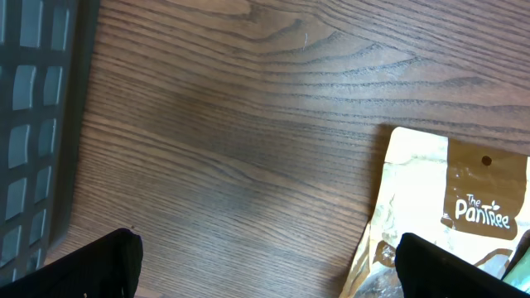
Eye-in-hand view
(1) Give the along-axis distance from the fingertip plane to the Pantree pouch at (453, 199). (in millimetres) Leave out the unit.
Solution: 87
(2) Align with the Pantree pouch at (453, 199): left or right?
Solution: right
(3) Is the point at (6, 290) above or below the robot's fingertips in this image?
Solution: below
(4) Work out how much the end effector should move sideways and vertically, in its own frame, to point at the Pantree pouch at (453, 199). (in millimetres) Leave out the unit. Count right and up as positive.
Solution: 136, -46
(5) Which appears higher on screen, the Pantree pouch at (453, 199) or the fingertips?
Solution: the Pantree pouch at (453, 199)
